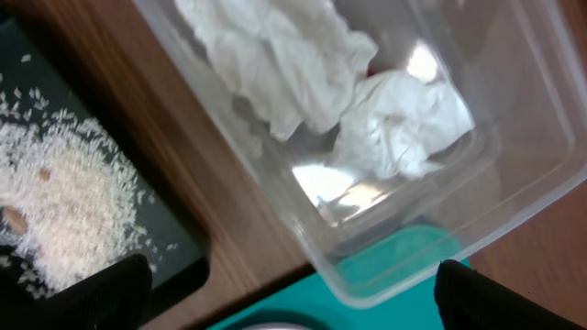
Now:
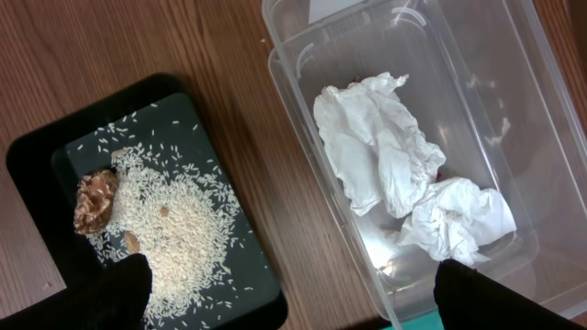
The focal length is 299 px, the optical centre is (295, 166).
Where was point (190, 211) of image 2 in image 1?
[76, 169]
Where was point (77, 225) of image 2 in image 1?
out of view
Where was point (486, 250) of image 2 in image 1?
[443, 157]
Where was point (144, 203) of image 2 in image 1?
[16, 169]
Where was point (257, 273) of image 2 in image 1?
[175, 227]
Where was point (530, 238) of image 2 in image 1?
[492, 135]
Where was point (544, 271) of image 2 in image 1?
[508, 171]
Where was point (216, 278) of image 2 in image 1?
[131, 241]
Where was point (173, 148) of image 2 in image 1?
[33, 92]
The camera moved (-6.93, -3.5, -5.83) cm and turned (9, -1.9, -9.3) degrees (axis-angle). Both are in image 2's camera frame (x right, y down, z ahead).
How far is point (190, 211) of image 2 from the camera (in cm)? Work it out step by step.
Same point in image 1: (76, 169)
Lens distortion: small
Without the rotation = (76, 169) rotated by (-9, 1.9, 9.3) degrees = (88, 181)
Shift in x = 88 − 190 = -102 px
Pixels from centre = 88 − 295 = -207 px
Depth = (focal length × move right − pixels from centre × move ahead) / shift = (299 × (-6.93) − (-207) × (-5.83)) / (-102) = (-2072.07 − 1206.81) / (-102) = -3278.88 / (-102) = 32.1 cm
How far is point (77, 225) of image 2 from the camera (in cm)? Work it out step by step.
Same point in image 1: out of view, so can't triangulate
Depth ≈ 29.6 cm
